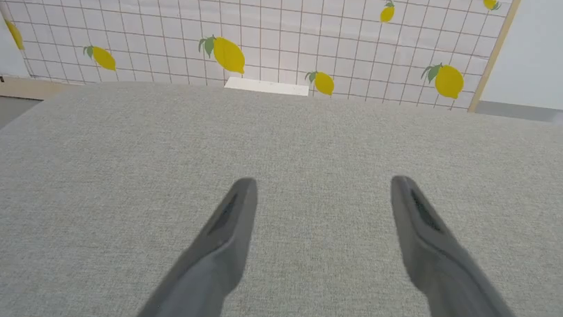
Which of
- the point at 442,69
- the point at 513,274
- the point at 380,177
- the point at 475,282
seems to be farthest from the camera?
the point at 442,69

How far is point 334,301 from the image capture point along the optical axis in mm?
198

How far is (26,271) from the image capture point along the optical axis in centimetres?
21.4

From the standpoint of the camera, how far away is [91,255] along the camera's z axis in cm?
22.2

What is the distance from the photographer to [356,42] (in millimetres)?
855

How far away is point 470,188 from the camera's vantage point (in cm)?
28.1

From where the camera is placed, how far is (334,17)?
824 millimetres

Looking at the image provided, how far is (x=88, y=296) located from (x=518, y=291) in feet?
0.866

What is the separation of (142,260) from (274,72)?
2.538ft

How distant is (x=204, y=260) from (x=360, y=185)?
215 millimetres

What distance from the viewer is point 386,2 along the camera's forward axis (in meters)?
0.789

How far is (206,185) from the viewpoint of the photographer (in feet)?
0.903

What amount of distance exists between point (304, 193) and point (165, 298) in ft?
0.669

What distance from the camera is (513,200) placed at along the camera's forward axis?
0.886 feet

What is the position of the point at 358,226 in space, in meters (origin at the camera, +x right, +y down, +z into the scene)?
(0.056, 0.049, 0.243)

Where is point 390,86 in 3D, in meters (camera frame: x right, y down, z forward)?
(0.298, -0.198, 0.913)

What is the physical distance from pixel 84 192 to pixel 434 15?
82.7 cm

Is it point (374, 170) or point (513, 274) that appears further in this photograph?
point (374, 170)

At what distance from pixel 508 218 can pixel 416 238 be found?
22.9 cm

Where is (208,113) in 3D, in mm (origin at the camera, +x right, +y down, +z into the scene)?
(-78, -49, 372)

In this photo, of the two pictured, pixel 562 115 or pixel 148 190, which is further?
pixel 562 115

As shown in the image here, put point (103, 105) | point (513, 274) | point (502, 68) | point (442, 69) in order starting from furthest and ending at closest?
point (502, 68) → point (442, 69) → point (103, 105) → point (513, 274)
